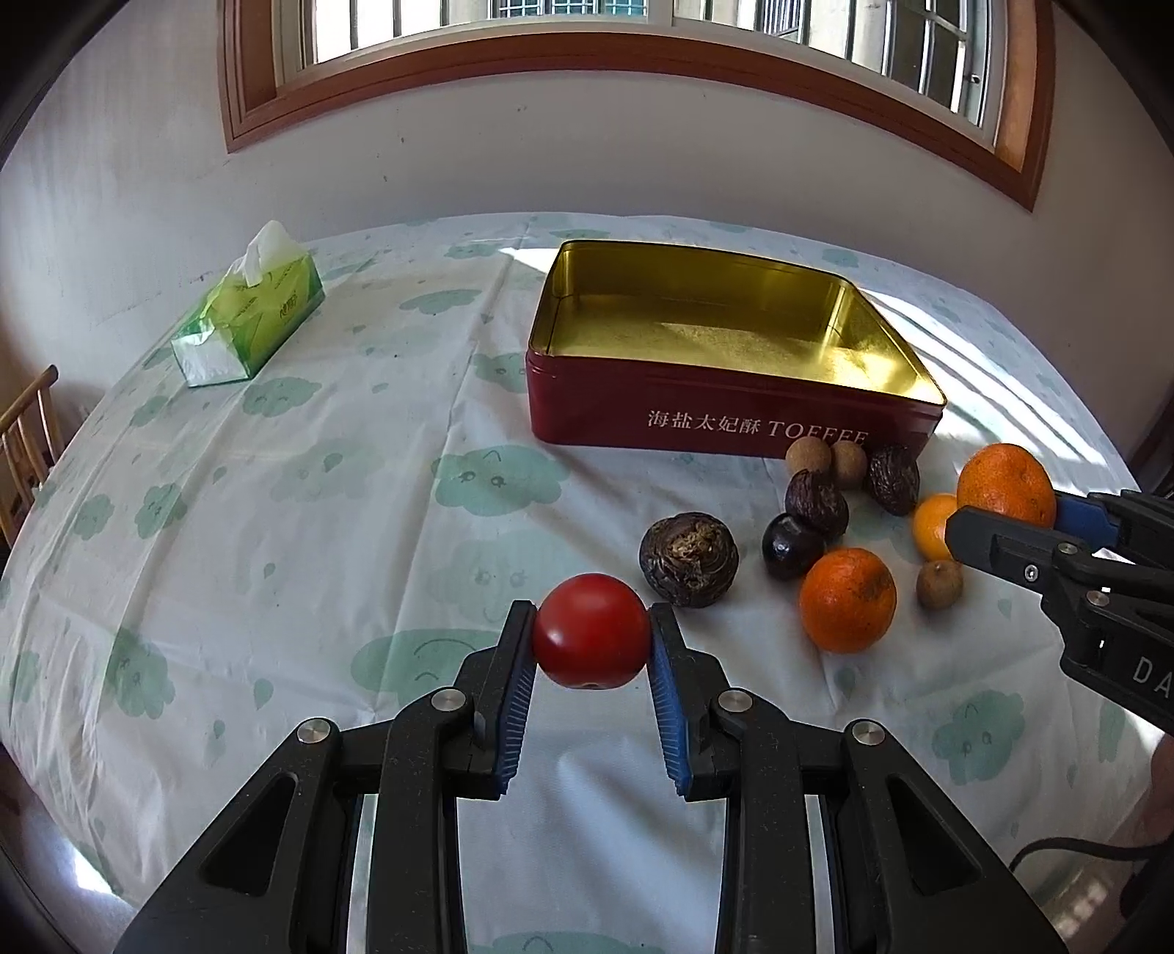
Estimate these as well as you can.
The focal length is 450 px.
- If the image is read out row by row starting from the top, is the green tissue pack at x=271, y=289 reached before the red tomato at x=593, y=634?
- yes
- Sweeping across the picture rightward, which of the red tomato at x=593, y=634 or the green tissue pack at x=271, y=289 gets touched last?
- the red tomato
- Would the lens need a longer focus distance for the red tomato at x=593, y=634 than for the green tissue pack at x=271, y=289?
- no
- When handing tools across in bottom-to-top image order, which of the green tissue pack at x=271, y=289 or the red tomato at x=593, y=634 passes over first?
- the red tomato
